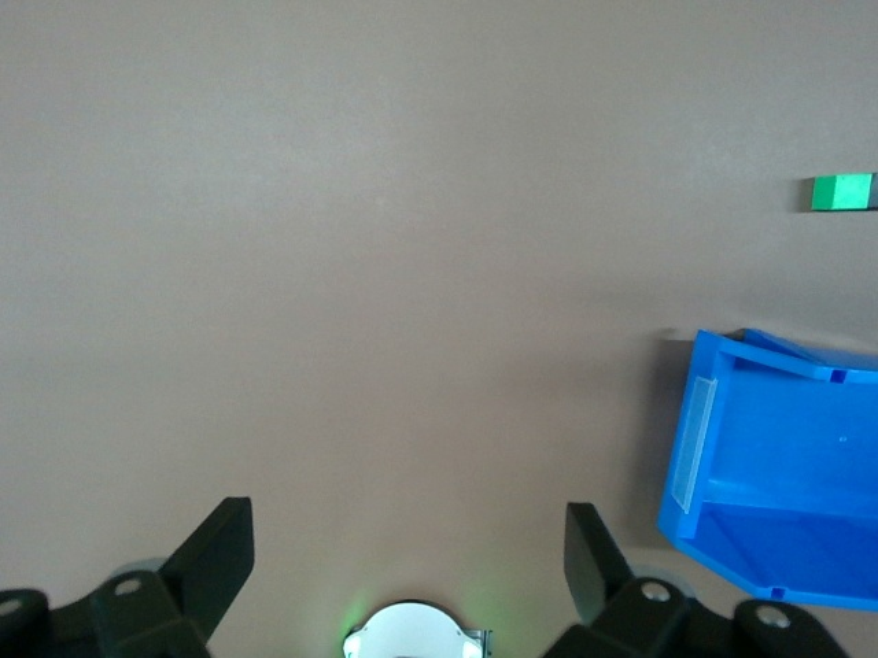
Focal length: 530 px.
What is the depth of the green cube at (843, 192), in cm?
51.5
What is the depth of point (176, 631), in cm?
8.5
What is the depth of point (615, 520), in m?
0.659
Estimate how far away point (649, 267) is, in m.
0.588
